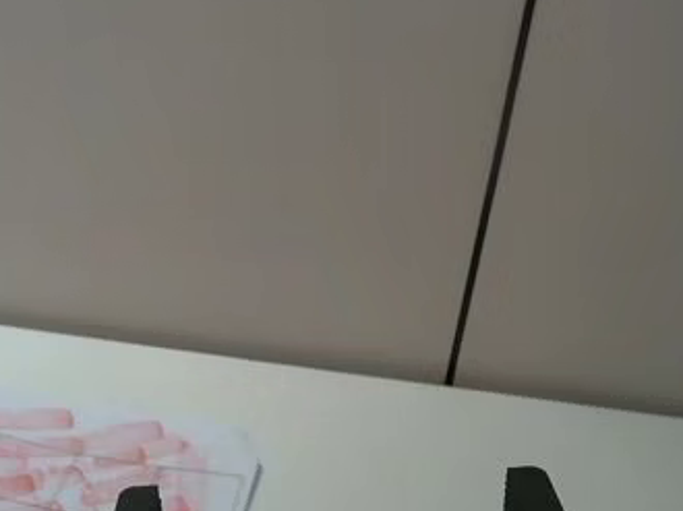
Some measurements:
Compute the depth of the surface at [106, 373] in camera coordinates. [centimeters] 40.1 centimeters.
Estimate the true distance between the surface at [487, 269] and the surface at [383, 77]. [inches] 4.2 inches.
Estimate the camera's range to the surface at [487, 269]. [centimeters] 39.1 centimeters.
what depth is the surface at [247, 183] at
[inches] 15.0 inches.
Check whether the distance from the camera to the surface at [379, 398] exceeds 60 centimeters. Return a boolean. False
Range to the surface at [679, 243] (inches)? 14.7 inches.
